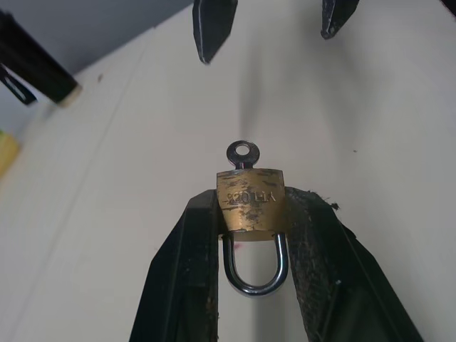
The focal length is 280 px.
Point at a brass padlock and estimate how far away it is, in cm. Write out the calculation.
Pixel: (251, 194)
Endpoints: (246, 141), (261, 295)
Size in the image = √((261 - 246)² + (295 - 141)²) = 155 px
Real size ≈ 5.3 cm
Depth = focal length × real size / size in the image = 280 × 5.3 / 155 = 9.6 cm
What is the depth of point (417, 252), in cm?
12.8
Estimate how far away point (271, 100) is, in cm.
24.3
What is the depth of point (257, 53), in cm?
30.3
